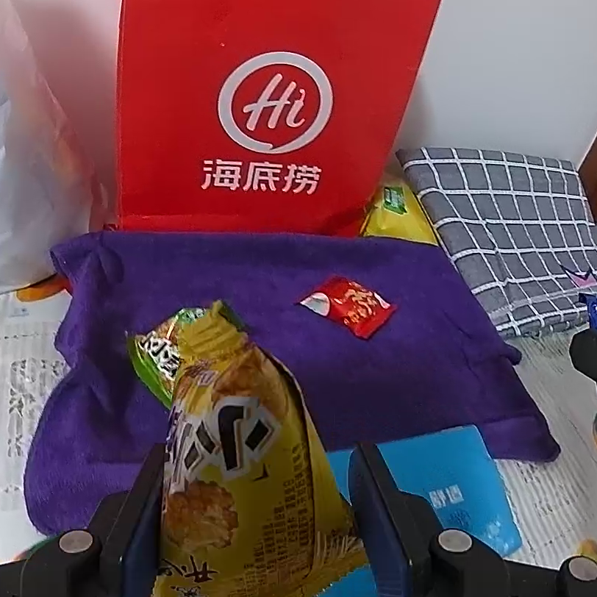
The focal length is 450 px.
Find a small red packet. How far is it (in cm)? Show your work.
Pixel: (349, 306)
Endpoints: (319, 287), (383, 324)
Size in pixels = √((383 - 319)² + (324 - 287)²) = 74 px
Physical size ≈ 6.2 cm
Distance from the camera = focal length · physical size / size in pixels = 450 · 6.2 / 74 = 37.7 cm
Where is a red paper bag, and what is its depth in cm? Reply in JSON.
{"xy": [272, 87], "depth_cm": 28.5}
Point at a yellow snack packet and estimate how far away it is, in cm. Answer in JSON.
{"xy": [242, 492], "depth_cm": 8.5}
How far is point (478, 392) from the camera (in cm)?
35.5
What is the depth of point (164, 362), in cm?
28.4
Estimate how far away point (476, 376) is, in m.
0.364
